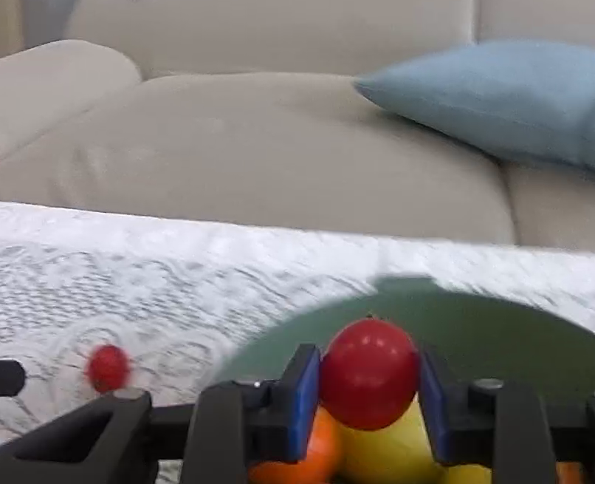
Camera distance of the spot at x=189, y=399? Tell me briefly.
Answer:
The spot at x=189, y=399 is at a depth of 12.6 inches.
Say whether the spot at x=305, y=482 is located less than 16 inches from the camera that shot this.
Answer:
yes
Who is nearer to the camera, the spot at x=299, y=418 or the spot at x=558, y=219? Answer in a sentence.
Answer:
In this photo, of the spot at x=299, y=418 and the spot at x=558, y=219, the one closer to the camera is the spot at x=299, y=418.
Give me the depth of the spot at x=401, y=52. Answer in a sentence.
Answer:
From the viewpoint of this photo, the spot at x=401, y=52 is 42.8 inches away.
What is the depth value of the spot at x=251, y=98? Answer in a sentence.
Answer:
The z-distance from the camera to the spot at x=251, y=98 is 33.8 inches.
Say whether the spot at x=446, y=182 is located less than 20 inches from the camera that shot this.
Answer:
no
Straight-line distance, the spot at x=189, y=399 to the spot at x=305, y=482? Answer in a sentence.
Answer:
The distance from the spot at x=189, y=399 to the spot at x=305, y=482 is 5.5 inches.
